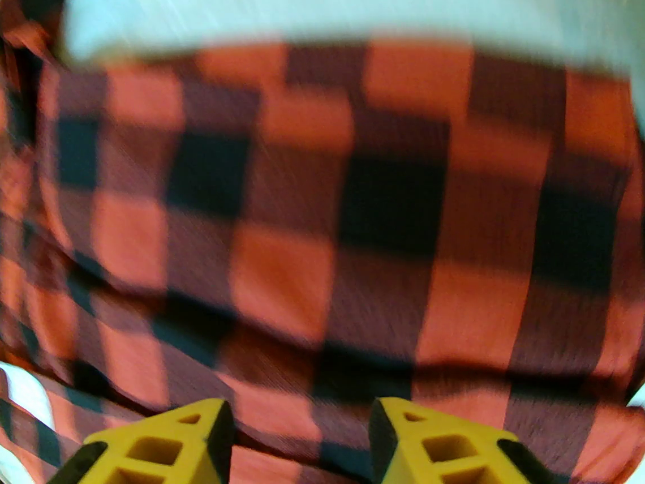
How big is the gap between the gripper tips and the checked cloth at x=294, y=198? Measure in mm. Roughly is fine. Answer: 76 mm
